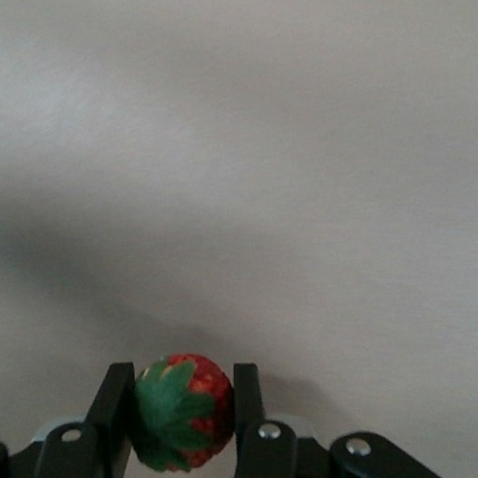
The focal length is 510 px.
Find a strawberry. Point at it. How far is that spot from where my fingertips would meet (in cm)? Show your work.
Where the fingertips would meet: at (183, 391), depth ≈ 16.4 cm
Strawberry: at (182, 427), depth ≈ 13.6 cm
Ahead = object depth - fingertip depth = 13.6 - 16.4 = -2.8 cm
Right of the fingertips ≈ 0.2 cm
Down from the fingertips ≈ -0.1 cm
Distance = sqrt(ahead^2 + right^2 + down^2) = sqrt((-2.8)^2 + 0.2^2 + (-0.1)^2) = 2.8 cm
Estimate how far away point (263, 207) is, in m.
0.204
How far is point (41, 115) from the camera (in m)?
0.234
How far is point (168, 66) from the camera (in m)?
0.222
